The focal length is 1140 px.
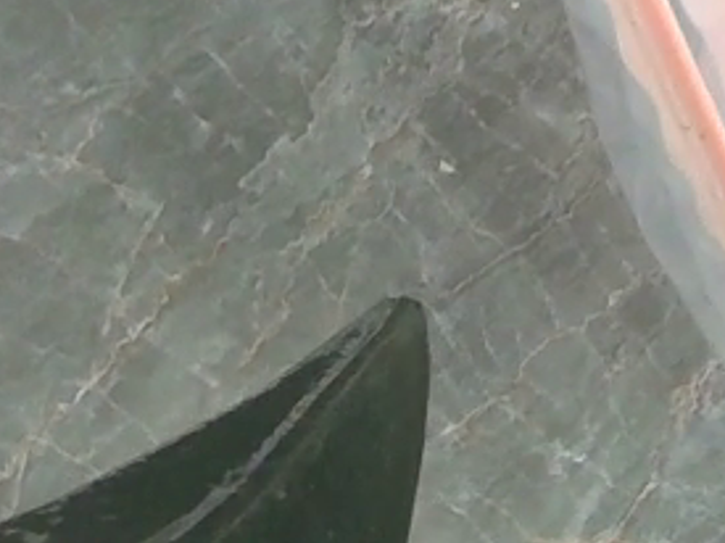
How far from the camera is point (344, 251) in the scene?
331 mm

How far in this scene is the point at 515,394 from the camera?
341 mm

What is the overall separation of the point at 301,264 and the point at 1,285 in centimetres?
7.3

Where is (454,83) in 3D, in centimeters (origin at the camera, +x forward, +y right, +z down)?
(35.1, 2.8, -5.8)

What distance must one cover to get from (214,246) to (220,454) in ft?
0.726

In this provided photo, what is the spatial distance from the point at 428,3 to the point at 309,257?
8.8 centimetres

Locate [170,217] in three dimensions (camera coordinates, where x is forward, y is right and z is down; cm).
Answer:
(31.8, -4.8, -1.5)

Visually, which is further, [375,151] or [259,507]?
[375,151]

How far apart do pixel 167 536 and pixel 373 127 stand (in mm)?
264

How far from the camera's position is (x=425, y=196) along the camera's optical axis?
342 millimetres

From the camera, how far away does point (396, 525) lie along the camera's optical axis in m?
0.133

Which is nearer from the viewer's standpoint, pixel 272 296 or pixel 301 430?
pixel 301 430

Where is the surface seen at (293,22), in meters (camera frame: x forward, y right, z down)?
(0.337, -0.019, -0.072)

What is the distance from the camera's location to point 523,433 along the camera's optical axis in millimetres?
340

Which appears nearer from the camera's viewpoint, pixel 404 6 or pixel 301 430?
pixel 301 430

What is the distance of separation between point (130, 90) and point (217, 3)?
1.38 inches

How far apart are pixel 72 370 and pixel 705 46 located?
0.678ft

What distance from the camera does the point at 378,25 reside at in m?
0.345

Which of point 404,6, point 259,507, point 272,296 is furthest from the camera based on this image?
point 404,6

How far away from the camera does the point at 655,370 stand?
358 millimetres

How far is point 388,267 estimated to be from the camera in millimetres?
335

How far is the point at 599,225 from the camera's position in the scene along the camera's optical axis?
35.9cm

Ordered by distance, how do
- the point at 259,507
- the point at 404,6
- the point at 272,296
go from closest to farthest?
the point at 259,507 < the point at 272,296 < the point at 404,6
